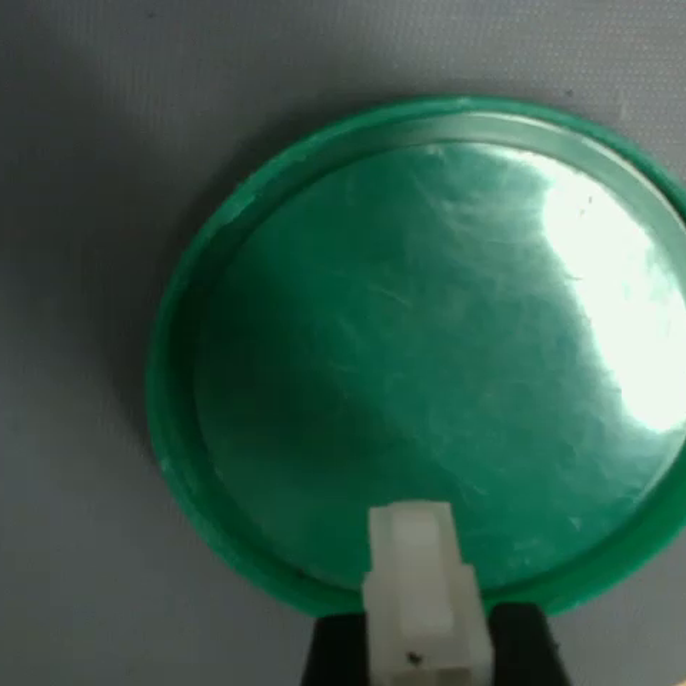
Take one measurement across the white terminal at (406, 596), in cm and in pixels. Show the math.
Physical size ≈ 1.3 cm
Opposite edges: (364, 600), (479, 590)
Size in pixels = √((479 − 364)² + (600 − 590)²) = 115 px
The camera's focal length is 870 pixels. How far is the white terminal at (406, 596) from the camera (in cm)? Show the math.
Depth = focal length × physical size / size in pixels = 870 × 1.3 / 115 = 9.8 cm
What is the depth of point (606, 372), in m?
0.134
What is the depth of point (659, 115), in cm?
12.2
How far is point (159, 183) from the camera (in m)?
0.122
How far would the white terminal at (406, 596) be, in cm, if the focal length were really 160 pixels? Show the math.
Depth = focal length × physical size / size in pixels = 160 × 1.3 / 115 = 1.8 cm
